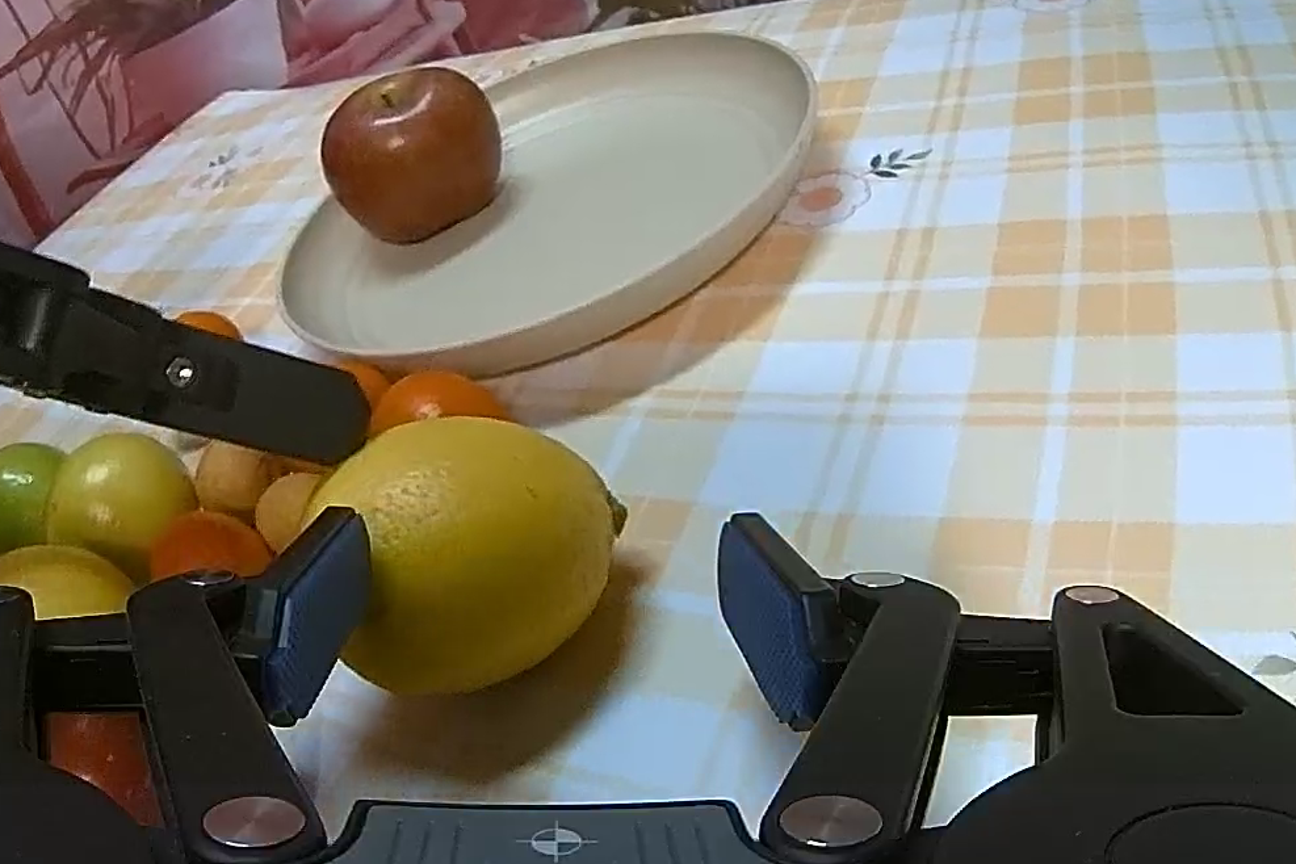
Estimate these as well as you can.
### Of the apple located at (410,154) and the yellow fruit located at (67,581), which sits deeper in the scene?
The apple

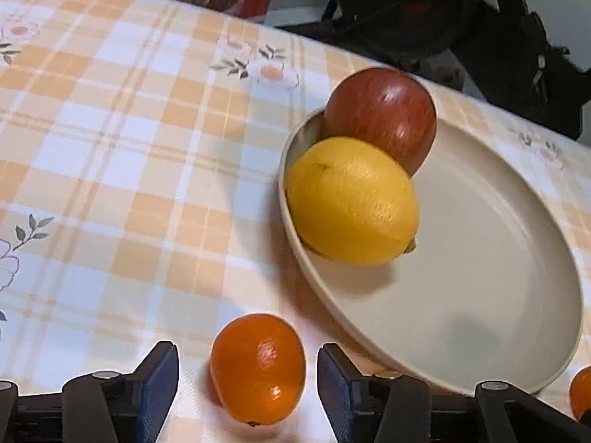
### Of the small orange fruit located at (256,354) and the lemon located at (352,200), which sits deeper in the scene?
The lemon

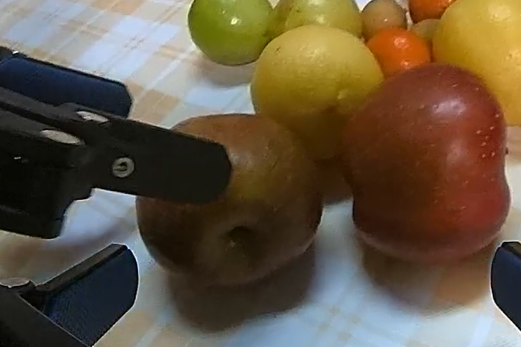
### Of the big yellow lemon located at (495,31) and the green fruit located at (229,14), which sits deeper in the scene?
The green fruit

